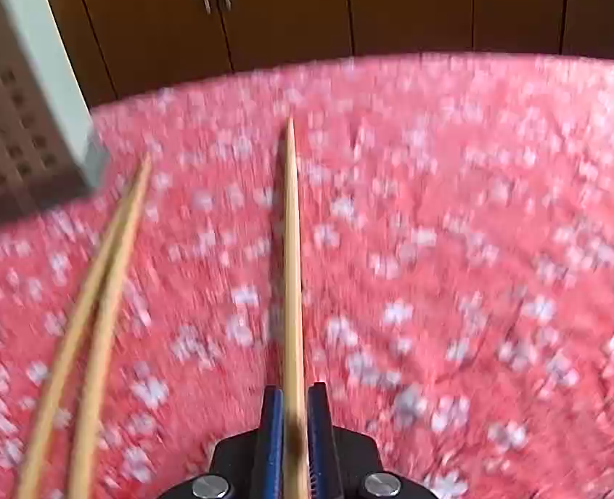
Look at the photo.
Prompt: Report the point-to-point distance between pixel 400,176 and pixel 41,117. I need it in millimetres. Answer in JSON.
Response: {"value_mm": 192}

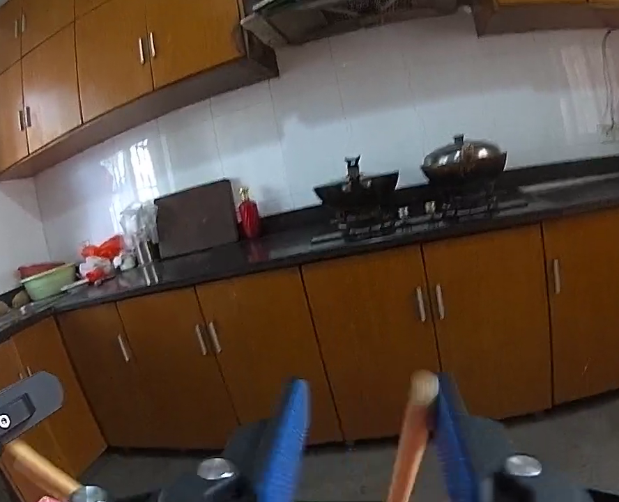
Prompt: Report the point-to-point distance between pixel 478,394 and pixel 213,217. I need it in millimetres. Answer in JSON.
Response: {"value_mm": 1331}

